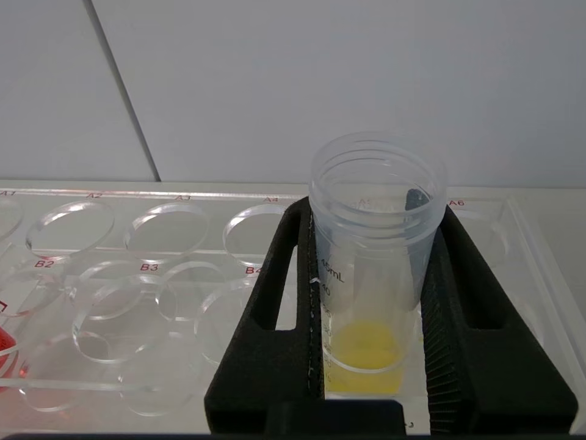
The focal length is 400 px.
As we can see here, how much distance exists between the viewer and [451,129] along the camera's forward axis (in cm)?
24.0

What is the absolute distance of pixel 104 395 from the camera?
175 mm

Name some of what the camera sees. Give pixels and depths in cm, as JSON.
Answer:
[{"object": "rack", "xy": [557, 318], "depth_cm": 18.8}]

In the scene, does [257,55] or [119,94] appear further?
[119,94]

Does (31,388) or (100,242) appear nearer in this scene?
(31,388)

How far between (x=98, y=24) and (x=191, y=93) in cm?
5.6

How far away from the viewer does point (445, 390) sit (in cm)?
7.6

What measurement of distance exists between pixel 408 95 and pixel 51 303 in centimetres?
21.3

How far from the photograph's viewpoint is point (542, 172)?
0.253 m

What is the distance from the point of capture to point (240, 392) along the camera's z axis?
0.226ft

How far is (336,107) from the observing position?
239mm

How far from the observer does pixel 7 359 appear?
0.166 meters

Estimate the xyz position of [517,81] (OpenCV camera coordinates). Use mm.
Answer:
(127, -79, 213)

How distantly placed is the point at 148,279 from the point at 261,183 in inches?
4.25

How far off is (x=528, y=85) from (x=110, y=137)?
0.261m

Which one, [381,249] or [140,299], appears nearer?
[381,249]

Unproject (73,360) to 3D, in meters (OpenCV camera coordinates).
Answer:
(-0.095, 0.061, 0.182)

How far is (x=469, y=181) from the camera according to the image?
26.5 cm
